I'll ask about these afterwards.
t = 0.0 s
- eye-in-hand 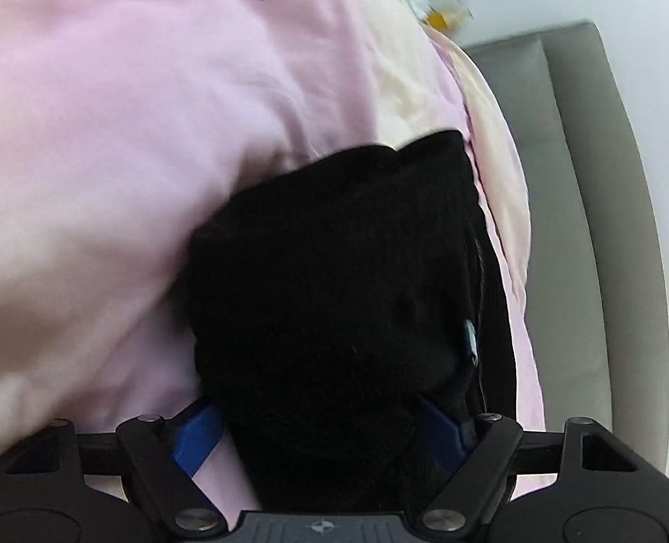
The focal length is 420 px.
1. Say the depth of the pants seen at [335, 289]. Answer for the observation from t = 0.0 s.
0.115 m
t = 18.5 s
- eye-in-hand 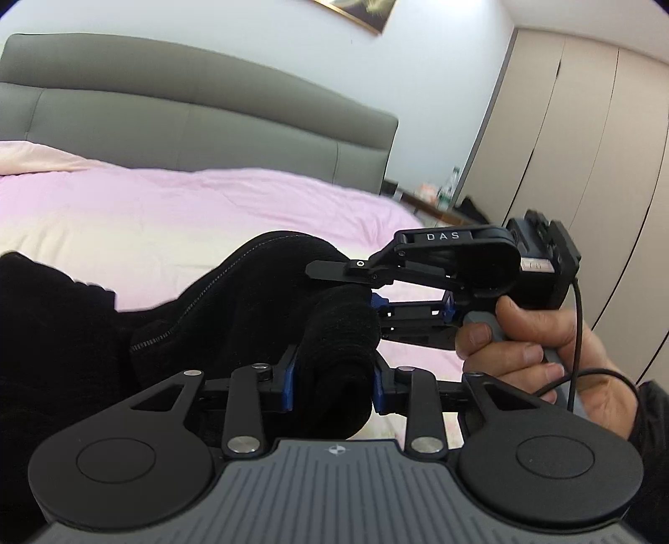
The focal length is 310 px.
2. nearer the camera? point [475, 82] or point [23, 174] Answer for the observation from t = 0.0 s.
Point [23, 174]
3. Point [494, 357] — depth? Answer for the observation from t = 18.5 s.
0.180 m
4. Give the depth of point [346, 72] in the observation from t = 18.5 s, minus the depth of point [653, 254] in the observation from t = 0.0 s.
0.204 m
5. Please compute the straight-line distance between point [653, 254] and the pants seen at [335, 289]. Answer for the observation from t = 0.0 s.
1.224 m
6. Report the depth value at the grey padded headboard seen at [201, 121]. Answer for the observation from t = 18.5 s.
0.931 m
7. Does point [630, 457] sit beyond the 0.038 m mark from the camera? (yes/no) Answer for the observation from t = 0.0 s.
Yes
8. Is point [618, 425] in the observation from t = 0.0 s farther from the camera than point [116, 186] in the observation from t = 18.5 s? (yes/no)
Yes
